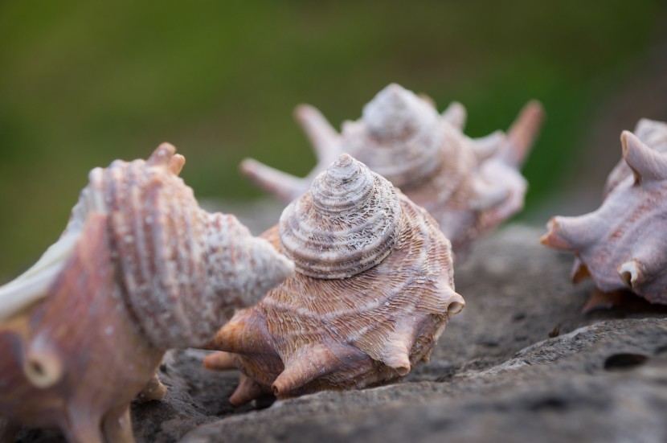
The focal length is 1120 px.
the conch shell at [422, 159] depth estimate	0.313 m
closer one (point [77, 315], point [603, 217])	point [77, 315]
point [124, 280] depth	0.224 m
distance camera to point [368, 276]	0.257 m
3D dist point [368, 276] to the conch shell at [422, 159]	0.065 m
